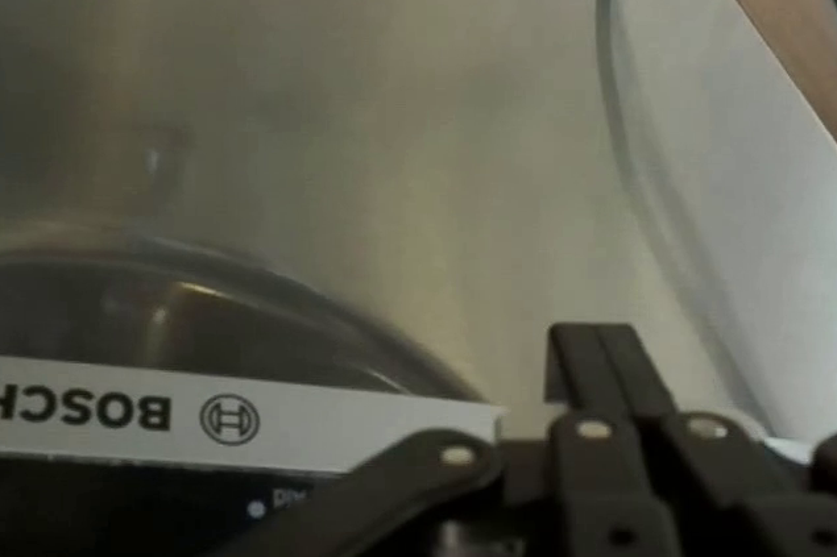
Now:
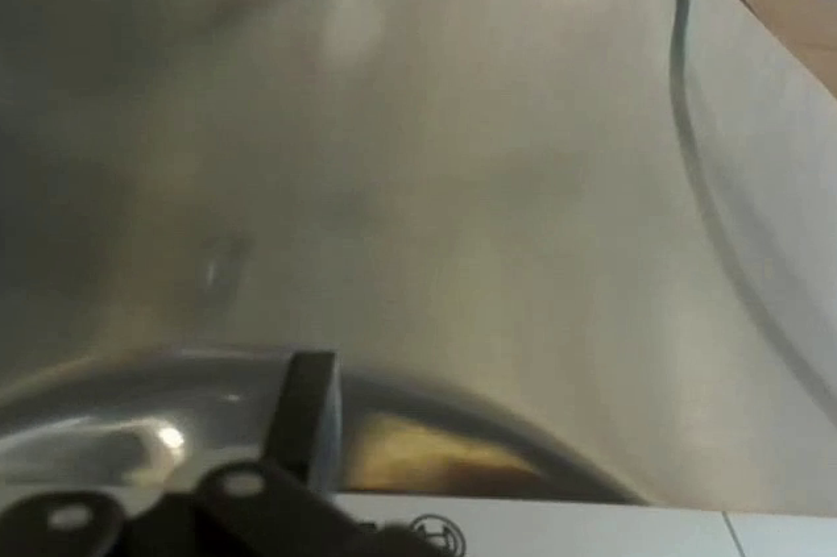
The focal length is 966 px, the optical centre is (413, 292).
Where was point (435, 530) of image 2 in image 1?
[231, 408]
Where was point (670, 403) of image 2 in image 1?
[519, 310]
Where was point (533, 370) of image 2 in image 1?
[384, 270]
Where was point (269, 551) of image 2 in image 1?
on the gripper
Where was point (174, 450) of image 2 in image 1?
hidden
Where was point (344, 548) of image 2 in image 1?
on the gripper
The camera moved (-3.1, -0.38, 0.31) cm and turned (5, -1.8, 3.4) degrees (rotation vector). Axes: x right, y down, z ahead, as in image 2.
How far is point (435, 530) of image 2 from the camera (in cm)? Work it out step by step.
Match in image 1: (231, 408)
Lens distortion: small
Without the rotation = (231, 408) rotated by (-5, 1.8, -3.4) degrees = (270, 504)
Shift in x = 270 - 435 = -165 px
Pixels from centre = 270 - 413 = -143 px
Depth = (focal length * move right - pixels from centre * move ahead) / shift = (966 * (-3.1) - (-143) * 0.31) / (-165) = (-2994.6 - (-44.33)) / (-165) = -2950.27 / (-165) = 17.9 cm
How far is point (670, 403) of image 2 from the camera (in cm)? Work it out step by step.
Match in image 1: (519, 310)
Lens distortion: small
Without the rotation = (519, 310) rotated by (-5, 1.8, -3.4) degrees = (554, 388)
Shift in x = 554 - 670 = -116 px
Pixels from centre = 554 - 413 = 141 px
Depth = (focal length * move right - pixels from centre * move ahead) / shift = (966 * (-3.1) - 141 * 0.31) / (-116) = (-2994.6 - 43.71) / (-116) = -3038.31 / (-116) = 26.2 cm
